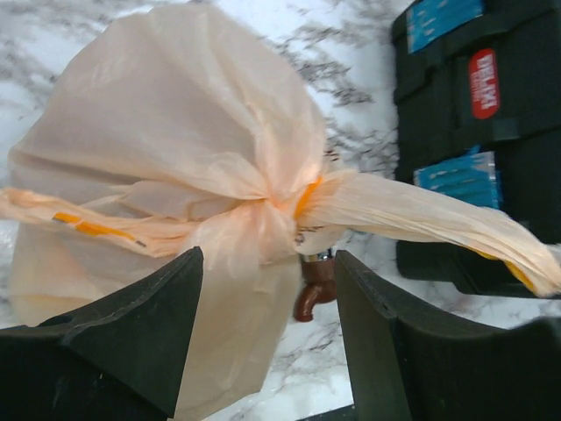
The bag near x=178, y=138 is fixed. To meet it, should the brown tap near x=318, y=267 go farther from the camera or closer to the camera? Select one of those two.
(A) farther
(B) closer
Answer: B
quick depth q: does the bag near x=178, y=138 need to go farther from the cam or closer to the cam to get to the black toolbox near x=482, y=87?
(A) closer
(B) farther
Answer: B
left or right: which way does the brown tap near x=318, y=267 go to reach the bag near x=178, y=138?
(A) right
(B) left
Answer: B
Taking the black toolbox near x=482, y=87 as the fixed target, in which direction, right or left, must the brown tap near x=318, y=267 travel within the frame?
(A) left
(B) right
Answer: B
In the wrist camera image, which vertical direction is the brown tap near x=318, y=267 from the black toolbox near x=482, y=87? Select down or up.
(A) up
(B) down
Answer: B
